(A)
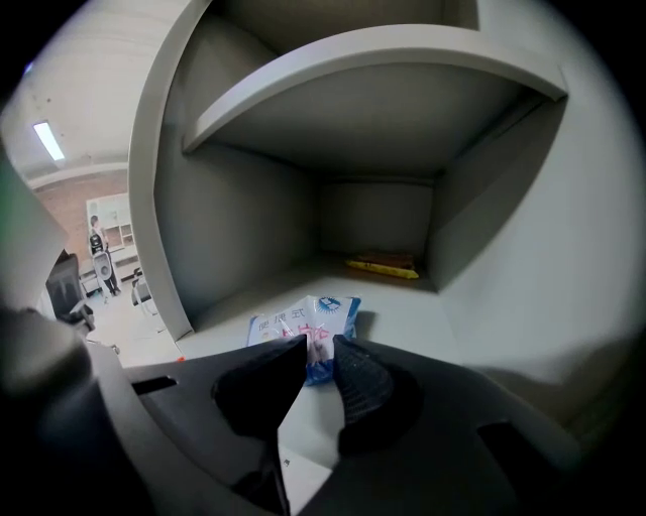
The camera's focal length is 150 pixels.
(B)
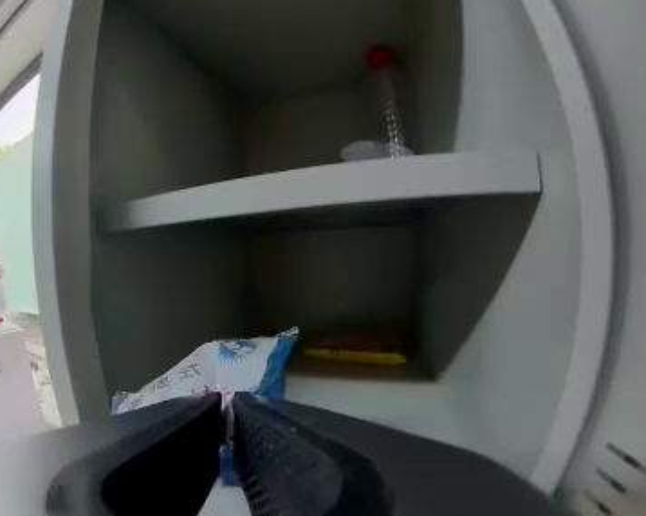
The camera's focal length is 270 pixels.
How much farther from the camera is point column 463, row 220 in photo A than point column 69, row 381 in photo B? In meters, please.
0.038 metres
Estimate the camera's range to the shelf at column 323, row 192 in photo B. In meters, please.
0.143 metres
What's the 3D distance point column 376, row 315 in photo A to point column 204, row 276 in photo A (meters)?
0.218 metres
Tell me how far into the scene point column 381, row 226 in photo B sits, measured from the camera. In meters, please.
0.470 metres
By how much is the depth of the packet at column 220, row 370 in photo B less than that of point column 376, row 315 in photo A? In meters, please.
0.046 metres
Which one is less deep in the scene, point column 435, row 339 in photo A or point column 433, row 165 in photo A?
point column 435, row 339 in photo A
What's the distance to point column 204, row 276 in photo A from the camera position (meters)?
0.163 metres
